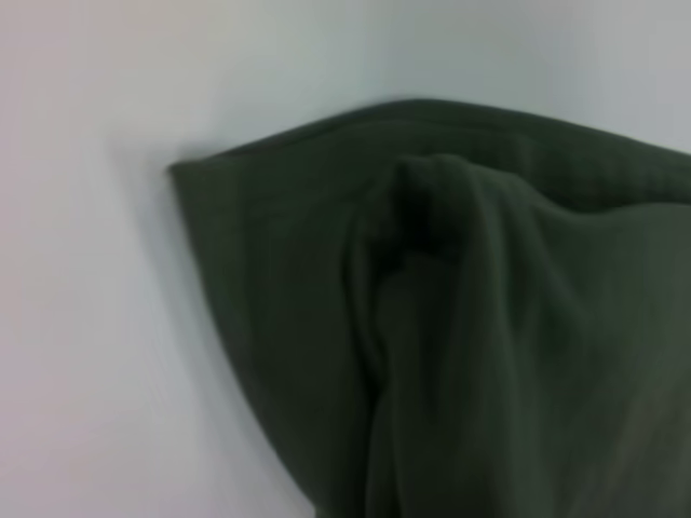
From the camera, how far is the tabletop at pixel (x=97, y=325) in millimetres? No need to be exact. Format: JSON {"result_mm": 170}
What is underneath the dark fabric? A pale, plain surface.
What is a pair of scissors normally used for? Scissors are normally used for cutting things such as paper or cloth.
Which one is farther, camera-wise: the spot at pixel (x=301, y=23) or the spot at pixel (x=51, y=301)? Format: JSON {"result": "spot at pixel (x=301, y=23)"}
Do you think the spot at pixel (x=19, y=207) or the spot at pixel (x=680, y=62) is closer to the camera? Format: JSON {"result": "spot at pixel (x=19, y=207)"}
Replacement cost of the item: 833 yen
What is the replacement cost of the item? 833 yen
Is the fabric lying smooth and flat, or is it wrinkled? The fabric is wrinkled and bunched into folds.
